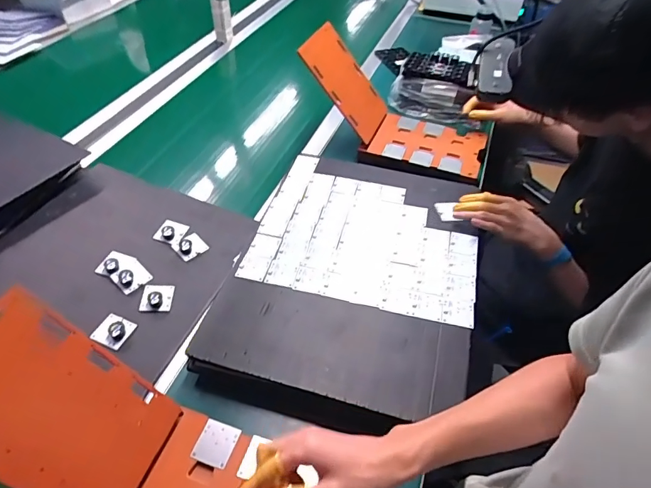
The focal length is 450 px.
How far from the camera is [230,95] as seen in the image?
4.729 ft

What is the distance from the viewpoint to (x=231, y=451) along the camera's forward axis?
0.521 meters

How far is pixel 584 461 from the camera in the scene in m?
0.288

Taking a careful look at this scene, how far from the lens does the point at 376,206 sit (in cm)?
78.3

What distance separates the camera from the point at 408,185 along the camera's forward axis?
0.811 meters

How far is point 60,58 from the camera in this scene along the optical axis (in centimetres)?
146.7

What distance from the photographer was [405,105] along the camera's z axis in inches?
41.50

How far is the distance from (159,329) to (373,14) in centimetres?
144.9

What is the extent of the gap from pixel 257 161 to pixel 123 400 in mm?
1091

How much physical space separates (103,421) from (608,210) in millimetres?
757

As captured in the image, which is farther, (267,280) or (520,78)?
(267,280)

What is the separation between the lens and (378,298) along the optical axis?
0.652 meters

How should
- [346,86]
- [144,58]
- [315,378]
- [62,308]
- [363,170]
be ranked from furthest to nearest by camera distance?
1. [144,58]
2. [346,86]
3. [363,170]
4. [62,308]
5. [315,378]

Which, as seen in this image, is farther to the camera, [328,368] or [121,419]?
[328,368]

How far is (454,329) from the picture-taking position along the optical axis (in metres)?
0.617

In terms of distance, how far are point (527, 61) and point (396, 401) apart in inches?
18.54

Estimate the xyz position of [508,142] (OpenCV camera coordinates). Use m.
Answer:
(0.500, -0.277, 1.225)

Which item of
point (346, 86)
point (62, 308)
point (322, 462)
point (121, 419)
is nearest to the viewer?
point (322, 462)

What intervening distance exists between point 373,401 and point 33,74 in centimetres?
149.4

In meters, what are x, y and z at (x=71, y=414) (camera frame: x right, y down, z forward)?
(-0.256, 0.173, 0.454)

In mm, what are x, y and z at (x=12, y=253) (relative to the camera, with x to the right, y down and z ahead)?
(-463, 13, 664)

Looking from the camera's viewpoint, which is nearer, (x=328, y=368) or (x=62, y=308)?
(x=328, y=368)

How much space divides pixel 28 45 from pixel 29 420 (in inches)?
47.63
